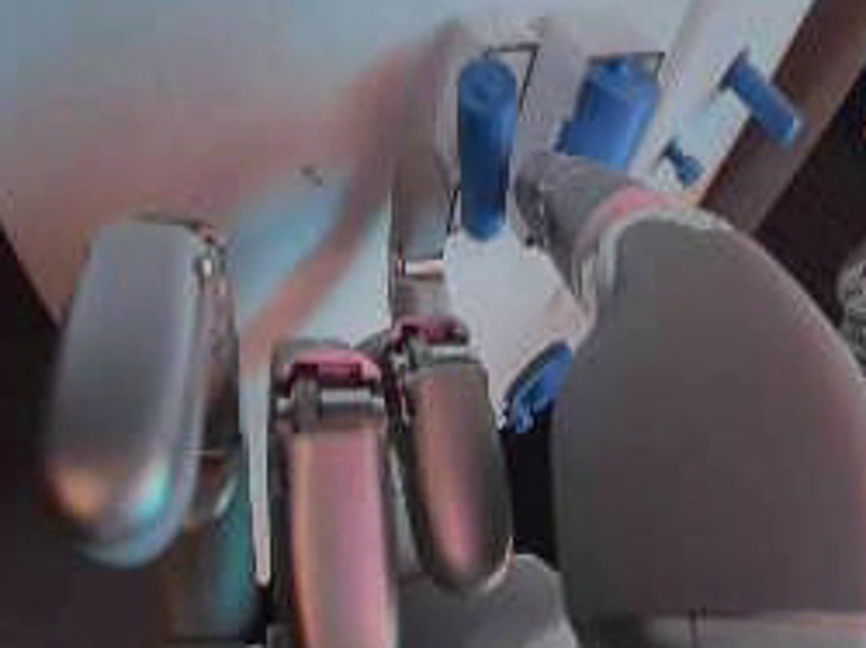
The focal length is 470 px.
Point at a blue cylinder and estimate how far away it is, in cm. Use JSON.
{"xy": [618, 102], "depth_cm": 13.2}
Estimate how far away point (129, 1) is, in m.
0.062
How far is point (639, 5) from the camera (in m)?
0.153
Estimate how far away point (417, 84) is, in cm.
12.1
